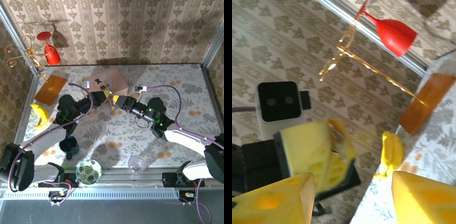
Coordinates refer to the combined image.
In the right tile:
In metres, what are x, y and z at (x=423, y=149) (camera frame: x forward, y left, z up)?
(0.489, -0.218, -0.102)

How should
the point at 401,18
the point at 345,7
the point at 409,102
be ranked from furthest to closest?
the point at 409,102, the point at 345,7, the point at 401,18

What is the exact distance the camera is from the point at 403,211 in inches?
2.98

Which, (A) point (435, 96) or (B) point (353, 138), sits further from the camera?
(B) point (353, 138)

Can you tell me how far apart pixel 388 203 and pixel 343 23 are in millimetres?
669

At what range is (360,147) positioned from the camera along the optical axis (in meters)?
0.725

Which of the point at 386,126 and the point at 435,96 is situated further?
the point at 386,126

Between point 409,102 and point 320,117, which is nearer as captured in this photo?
point 320,117

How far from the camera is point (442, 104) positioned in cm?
51.5

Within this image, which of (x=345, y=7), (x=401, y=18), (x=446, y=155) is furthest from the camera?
(x=345, y=7)

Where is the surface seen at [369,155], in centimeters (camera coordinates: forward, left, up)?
(73.0, -10.3, -17.4)

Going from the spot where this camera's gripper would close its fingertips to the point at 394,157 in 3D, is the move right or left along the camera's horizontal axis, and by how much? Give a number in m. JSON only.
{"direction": "right", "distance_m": 0.148}

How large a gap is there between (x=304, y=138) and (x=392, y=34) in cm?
46.1

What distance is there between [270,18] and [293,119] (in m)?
0.637

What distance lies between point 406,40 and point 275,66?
0.460 metres

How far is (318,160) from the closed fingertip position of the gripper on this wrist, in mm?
33

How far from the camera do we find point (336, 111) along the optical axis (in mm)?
712

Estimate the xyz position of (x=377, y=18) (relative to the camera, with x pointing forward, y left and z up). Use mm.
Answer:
(690, -128, 361)

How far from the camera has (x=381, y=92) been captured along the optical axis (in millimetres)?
758

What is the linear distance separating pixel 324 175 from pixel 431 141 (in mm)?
428

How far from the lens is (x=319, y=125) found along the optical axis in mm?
116

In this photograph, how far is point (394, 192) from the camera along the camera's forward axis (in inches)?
3.45

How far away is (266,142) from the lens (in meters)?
0.170

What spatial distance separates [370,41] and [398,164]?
510 mm

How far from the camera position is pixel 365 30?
740mm

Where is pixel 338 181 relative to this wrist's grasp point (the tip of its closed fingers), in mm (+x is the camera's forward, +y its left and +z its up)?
(56, 9, -21)

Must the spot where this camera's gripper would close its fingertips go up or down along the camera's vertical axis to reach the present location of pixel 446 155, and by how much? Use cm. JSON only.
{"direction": "down", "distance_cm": 6.4}
